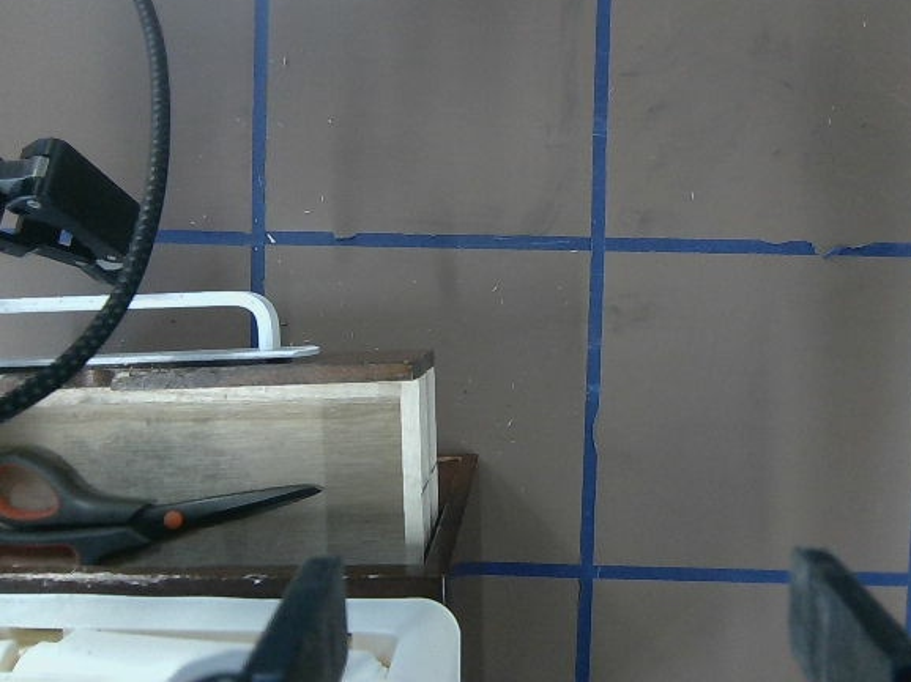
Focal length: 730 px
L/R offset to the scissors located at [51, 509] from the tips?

Left: 0.266m

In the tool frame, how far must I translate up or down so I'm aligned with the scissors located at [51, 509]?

Down: 0.079m

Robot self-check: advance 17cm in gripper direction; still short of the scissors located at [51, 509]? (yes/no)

Yes

